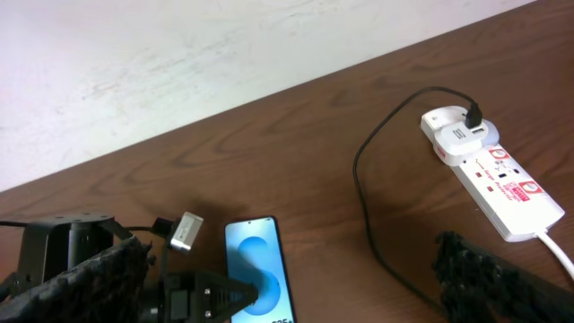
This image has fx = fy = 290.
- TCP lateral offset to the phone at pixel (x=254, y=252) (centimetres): 4 left
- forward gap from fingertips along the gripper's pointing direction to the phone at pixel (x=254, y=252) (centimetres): 24
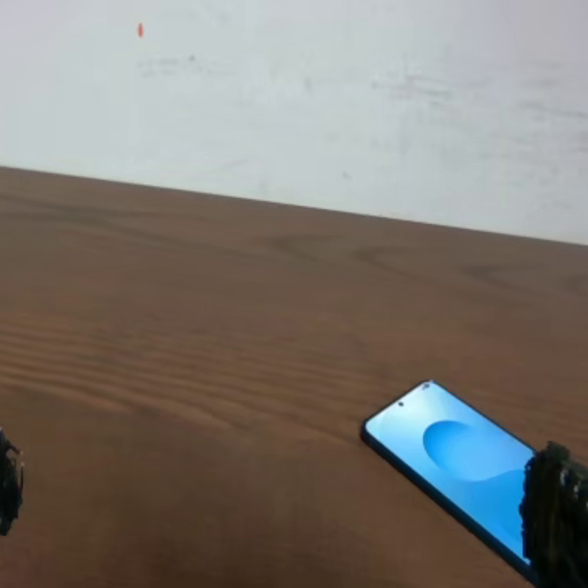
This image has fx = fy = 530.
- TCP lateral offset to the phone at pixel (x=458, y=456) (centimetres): 11 right
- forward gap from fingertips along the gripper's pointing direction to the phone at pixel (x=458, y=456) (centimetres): 17
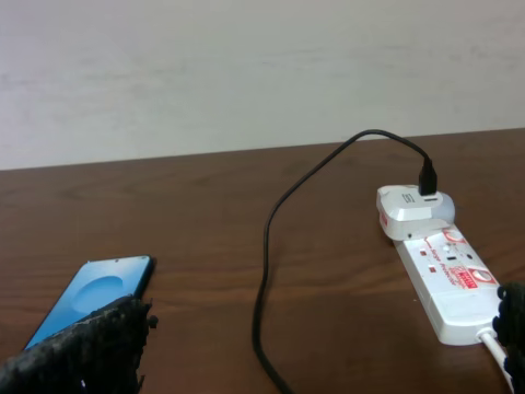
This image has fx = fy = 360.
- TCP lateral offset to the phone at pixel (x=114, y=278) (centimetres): 19 left
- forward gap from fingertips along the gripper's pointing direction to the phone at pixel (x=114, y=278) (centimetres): 20
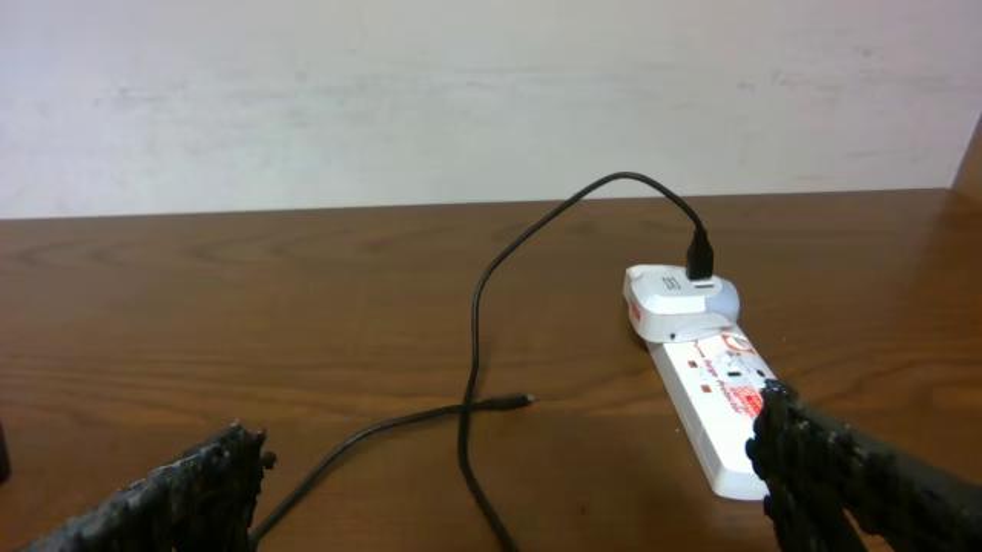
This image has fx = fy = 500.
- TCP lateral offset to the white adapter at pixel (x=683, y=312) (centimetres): 13 right
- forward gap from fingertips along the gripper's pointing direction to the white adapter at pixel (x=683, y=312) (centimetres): 21
